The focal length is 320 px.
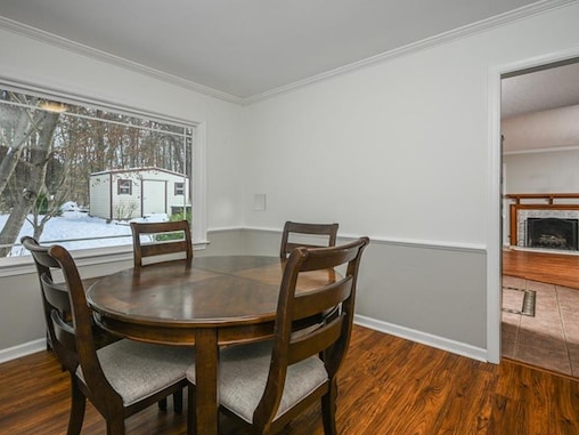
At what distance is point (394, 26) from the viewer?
2.37 metres

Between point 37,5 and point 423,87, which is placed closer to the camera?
point 37,5

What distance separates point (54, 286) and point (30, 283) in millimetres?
1613

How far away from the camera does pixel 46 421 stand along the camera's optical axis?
163 cm

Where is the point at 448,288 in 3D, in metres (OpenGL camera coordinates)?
(1.24, -0.55, -2.56)

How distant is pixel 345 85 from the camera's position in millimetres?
3075

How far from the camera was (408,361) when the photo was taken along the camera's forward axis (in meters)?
2.37

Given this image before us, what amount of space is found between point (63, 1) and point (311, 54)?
1.80m

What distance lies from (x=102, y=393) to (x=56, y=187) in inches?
83.5

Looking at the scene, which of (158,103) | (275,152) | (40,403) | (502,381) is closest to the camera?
(40,403)

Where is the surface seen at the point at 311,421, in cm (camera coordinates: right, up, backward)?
(11, -107, -169)

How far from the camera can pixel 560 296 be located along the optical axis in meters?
4.03

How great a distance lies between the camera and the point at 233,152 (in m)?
3.91

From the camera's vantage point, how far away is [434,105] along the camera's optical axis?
2592mm

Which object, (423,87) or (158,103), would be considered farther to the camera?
(158,103)

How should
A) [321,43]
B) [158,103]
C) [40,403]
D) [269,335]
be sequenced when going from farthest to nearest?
1. [158,103]
2. [321,43]
3. [40,403]
4. [269,335]

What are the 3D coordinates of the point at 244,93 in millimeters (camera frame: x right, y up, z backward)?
(-524, 1433, -3691)

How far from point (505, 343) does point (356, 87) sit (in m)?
2.52

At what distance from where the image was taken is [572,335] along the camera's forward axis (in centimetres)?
283

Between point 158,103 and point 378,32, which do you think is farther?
point 158,103

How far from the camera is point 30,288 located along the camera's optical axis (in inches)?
92.6

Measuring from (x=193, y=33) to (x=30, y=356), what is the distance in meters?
2.68

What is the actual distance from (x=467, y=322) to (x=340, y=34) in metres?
2.37
